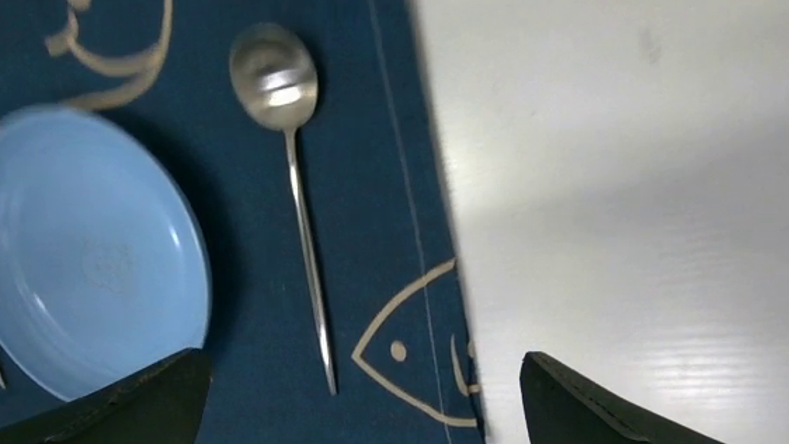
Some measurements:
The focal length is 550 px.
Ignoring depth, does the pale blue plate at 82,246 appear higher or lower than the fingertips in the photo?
Higher
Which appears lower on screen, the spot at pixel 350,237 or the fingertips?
The fingertips
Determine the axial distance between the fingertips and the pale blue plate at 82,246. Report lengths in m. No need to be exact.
Around 0.19 m
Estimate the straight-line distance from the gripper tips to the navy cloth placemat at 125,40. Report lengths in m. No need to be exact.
Around 0.29 m
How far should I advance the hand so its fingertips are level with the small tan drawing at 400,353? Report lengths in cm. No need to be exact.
Around 10 cm
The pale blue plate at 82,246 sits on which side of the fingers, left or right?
Left
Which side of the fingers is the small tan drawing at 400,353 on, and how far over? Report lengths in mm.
Right by 16 mm
